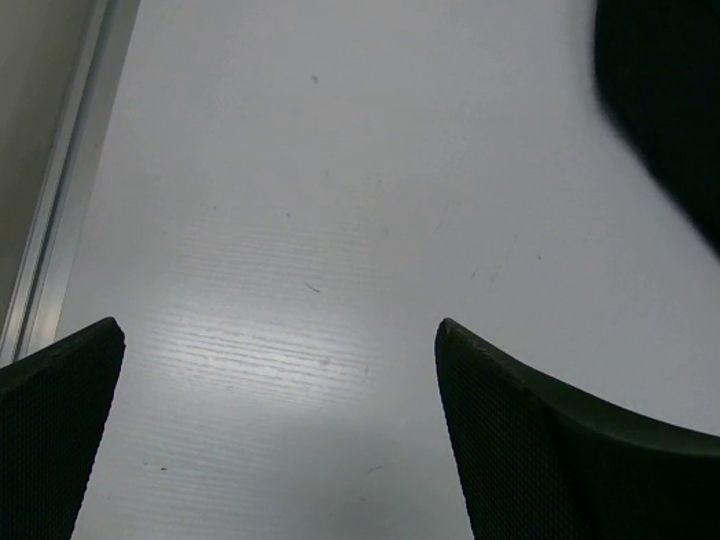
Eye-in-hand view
**Left or right of the gripper: the dark cloth @ <664, 54>?**
The answer is right.

**Along the line the hand is pointing, how far ahead of the fingertips does the dark cloth @ <664, 54> lie?**
The dark cloth @ <664, 54>: 12.5 inches.

